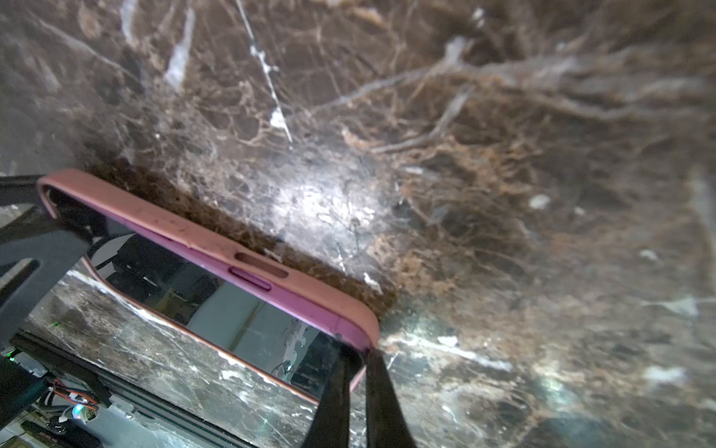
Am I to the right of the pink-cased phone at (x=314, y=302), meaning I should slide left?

yep

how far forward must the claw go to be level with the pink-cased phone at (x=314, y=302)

0.8 centimeters

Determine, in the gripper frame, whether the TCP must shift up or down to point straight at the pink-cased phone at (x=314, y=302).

up

